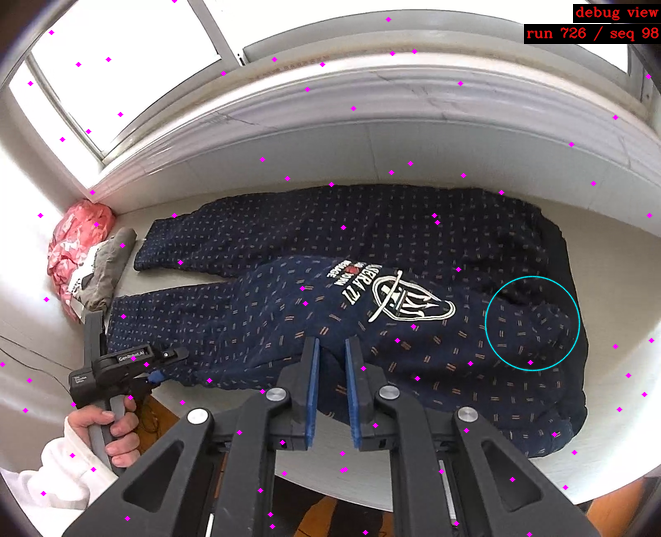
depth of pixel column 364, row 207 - 30 centimeters.
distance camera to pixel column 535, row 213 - 22 centimeters.
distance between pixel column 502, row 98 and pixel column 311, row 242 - 28 centimeters.
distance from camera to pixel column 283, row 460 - 18 centimeters.
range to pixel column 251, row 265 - 32 centimeters.
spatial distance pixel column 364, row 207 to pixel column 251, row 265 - 16 centimeters.
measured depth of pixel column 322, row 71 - 22 centimeters.
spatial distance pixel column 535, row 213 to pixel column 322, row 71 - 30 centimeters.
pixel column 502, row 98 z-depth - 17 centimeters.
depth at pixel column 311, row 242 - 30 centimeters.
